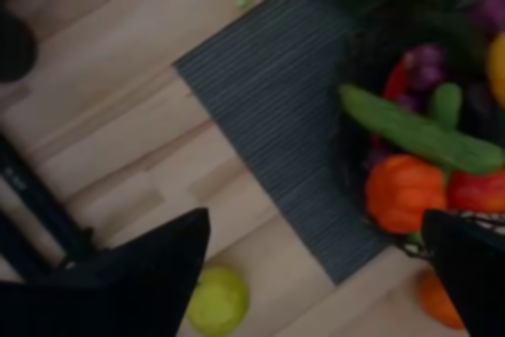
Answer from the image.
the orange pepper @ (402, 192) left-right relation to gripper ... right
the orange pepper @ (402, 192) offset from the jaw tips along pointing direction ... 5.6 inches
